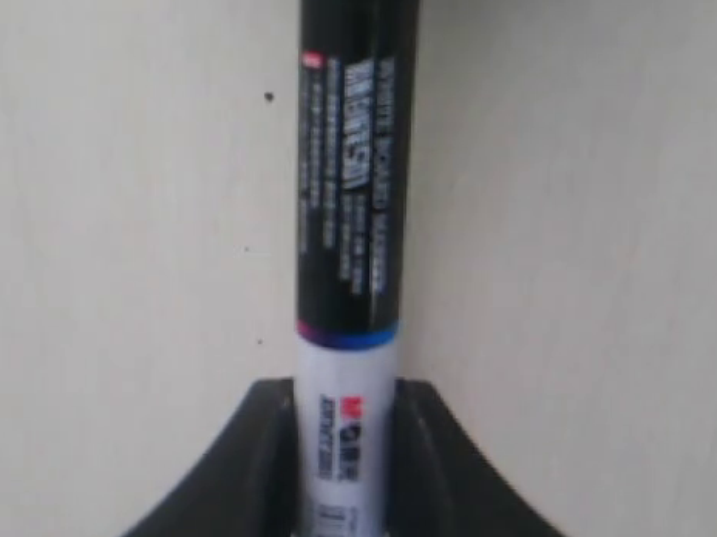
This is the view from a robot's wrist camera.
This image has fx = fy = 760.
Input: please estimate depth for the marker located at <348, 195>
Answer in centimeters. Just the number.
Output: 8.5
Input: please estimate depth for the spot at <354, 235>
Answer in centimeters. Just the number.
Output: 8.7
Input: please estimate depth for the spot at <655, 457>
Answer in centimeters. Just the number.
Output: 11.7
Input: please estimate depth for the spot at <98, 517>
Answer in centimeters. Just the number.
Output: 18.2
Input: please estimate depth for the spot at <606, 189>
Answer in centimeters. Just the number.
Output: 10.6
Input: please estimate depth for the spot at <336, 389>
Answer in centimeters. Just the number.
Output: 9.6
